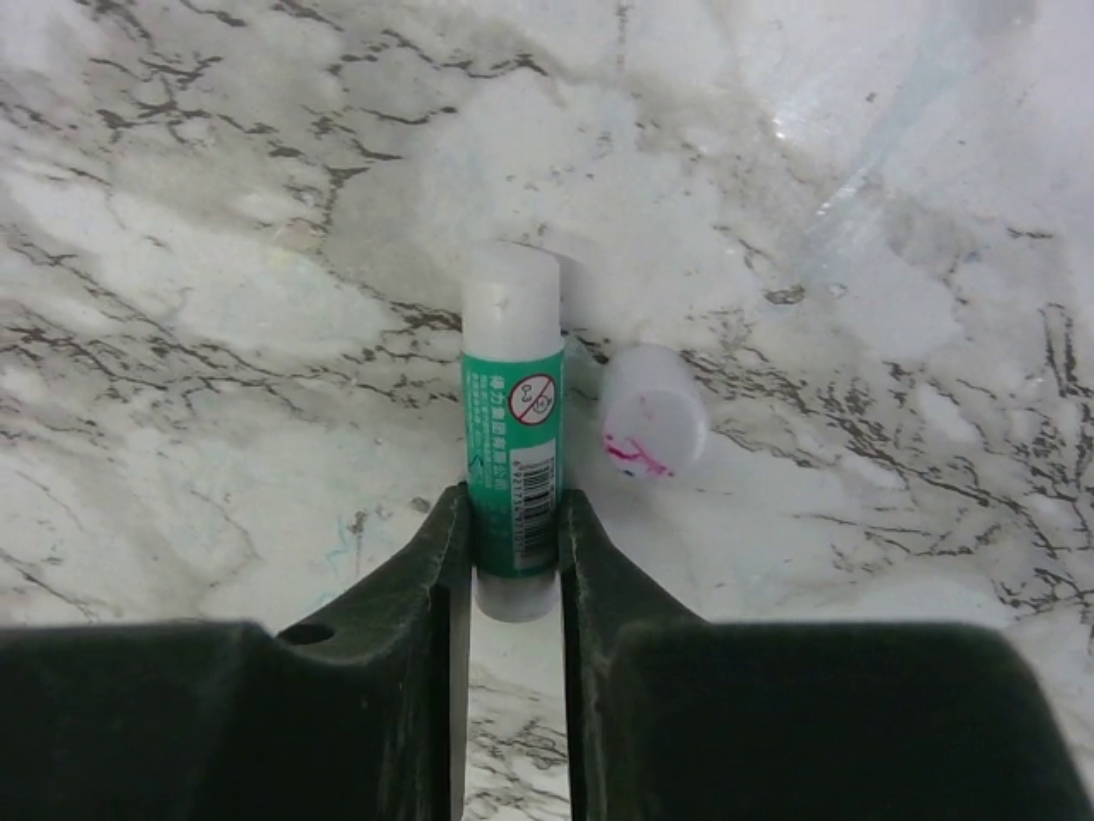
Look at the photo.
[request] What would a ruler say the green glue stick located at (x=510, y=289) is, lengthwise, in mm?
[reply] 77
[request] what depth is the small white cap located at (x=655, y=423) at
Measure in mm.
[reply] 120
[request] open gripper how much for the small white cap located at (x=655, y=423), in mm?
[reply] 19
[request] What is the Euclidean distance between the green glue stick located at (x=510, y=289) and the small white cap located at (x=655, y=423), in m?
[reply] 0.035
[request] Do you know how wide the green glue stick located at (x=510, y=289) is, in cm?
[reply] 1.8
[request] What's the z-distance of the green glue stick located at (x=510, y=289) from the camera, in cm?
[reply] 11.6
